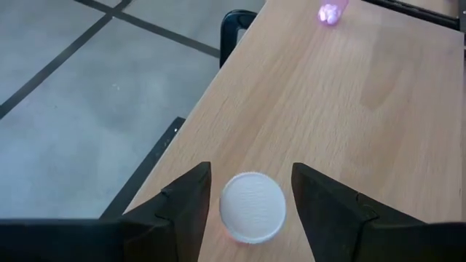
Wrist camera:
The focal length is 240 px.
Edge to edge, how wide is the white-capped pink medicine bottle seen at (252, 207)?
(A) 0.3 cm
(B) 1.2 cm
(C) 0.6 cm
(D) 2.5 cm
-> D
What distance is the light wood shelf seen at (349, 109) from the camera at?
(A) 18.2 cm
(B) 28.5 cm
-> A
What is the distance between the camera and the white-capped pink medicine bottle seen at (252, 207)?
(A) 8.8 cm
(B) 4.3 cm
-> A
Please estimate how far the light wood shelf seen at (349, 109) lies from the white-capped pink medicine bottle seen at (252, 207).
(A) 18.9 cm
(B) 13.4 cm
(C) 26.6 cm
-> B
